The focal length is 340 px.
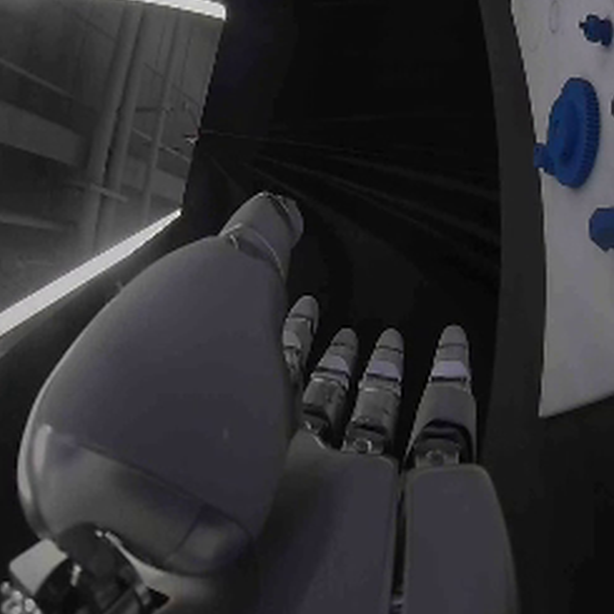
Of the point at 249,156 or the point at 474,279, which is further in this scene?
the point at 249,156

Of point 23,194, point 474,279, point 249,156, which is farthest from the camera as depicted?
point 23,194

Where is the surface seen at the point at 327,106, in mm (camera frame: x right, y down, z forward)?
(100, -617, 1243)

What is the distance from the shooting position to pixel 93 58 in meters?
2.20

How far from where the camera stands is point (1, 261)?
1812mm

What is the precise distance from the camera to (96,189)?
210.1 cm

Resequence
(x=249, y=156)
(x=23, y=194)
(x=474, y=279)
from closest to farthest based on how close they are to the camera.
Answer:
(x=474, y=279) < (x=249, y=156) < (x=23, y=194)

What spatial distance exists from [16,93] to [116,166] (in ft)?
3.05

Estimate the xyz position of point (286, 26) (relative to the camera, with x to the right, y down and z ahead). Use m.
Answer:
(-0.047, -1.055, 1.388)

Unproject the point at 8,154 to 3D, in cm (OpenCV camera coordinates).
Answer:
(-200.6, -77.1, 159.4)

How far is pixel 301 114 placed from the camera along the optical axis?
1.27 m

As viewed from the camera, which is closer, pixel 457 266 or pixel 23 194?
pixel 457 266

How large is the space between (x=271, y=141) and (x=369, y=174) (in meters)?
0.41

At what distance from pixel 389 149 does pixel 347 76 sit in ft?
1.09

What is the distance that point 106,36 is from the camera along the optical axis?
225.0cm

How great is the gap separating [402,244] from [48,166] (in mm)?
2535

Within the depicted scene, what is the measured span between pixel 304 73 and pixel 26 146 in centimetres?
183.6

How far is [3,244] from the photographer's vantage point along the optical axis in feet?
5.88

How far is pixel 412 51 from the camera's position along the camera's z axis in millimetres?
1150

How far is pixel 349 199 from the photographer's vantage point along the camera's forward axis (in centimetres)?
107.7

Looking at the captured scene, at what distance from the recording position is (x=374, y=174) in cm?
111.3

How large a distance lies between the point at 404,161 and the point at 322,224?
1.150ft
